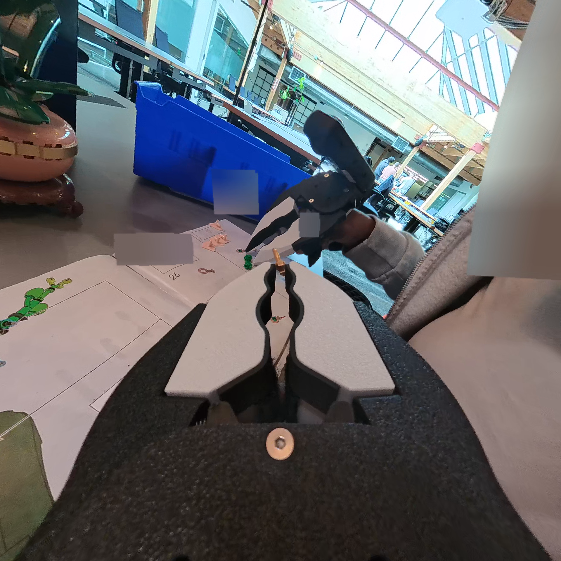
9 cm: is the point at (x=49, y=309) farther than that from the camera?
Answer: yes
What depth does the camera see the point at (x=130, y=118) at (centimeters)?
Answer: 55 cm
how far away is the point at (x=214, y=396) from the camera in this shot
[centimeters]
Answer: 6 cm
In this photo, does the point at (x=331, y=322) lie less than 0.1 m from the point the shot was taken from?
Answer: yes
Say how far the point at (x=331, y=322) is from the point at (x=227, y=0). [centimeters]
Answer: 747 cm
